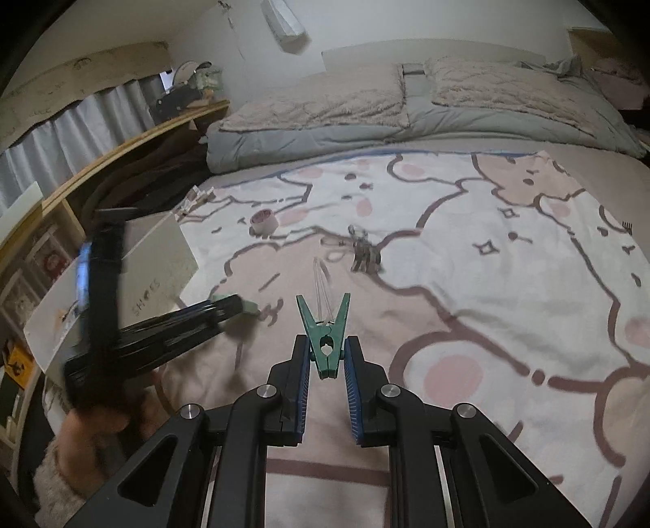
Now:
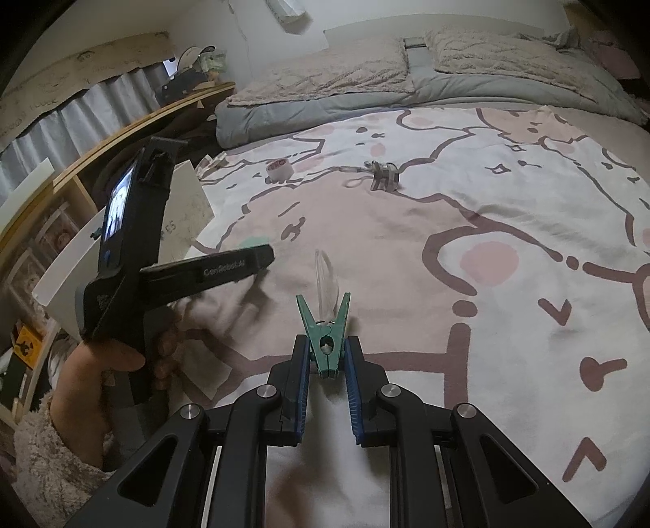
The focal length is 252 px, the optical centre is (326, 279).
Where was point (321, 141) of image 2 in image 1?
[308, 186]
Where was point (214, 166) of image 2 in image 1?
[201, 200]
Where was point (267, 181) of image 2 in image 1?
[251, 232]
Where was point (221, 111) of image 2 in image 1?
[212, 135]
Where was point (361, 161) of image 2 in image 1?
[345, 225]
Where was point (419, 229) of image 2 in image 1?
[391, 337]
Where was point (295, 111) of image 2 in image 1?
[287, 140]
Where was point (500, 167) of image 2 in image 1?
[488, 244]
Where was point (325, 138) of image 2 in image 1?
[313, 183]
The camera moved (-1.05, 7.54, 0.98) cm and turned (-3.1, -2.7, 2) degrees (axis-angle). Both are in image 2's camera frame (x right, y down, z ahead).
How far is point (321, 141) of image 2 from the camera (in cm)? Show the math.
In image 1: (308, 186)
Lens distortion: too large to triangulate
Depth ≈ 47.6 cm
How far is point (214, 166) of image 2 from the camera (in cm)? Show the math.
In image 1: (201, 200)
Lens distortion: too large to triangulate
Depth ≈ 59.2 cm
